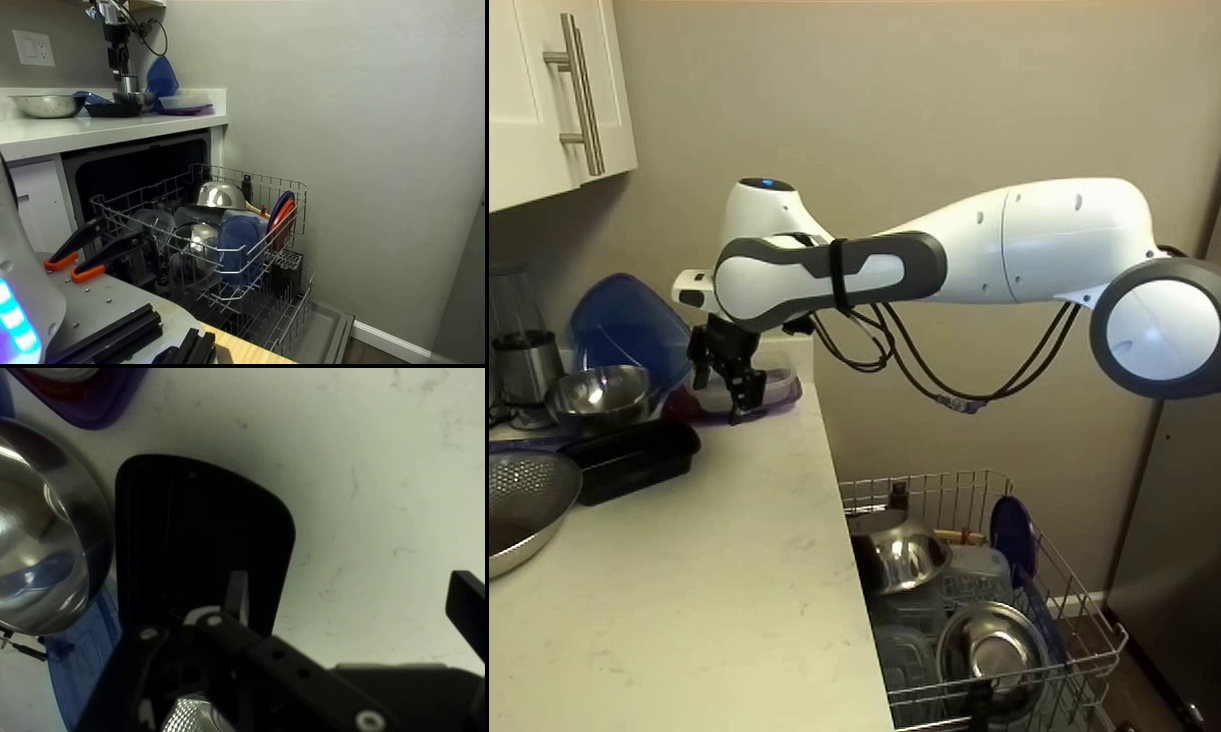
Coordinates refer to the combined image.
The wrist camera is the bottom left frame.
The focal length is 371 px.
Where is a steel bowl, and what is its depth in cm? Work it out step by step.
Location: (26, 530)
Edges: (34, 430), (34, 635)
Span in the image = 635 - 430 = 205 px
True span ≈ 18.5 cm
Distance = focal length * true span / span in the image = 371 * 18.5 / 205 = 33.5 cm
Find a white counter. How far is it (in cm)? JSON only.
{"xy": [384, 495], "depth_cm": 28.8}
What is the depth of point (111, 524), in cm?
33.3
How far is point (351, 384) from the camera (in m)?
0.262
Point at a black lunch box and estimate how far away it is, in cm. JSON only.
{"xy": [204, 530], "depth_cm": 34.7}
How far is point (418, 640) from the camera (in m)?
0.335
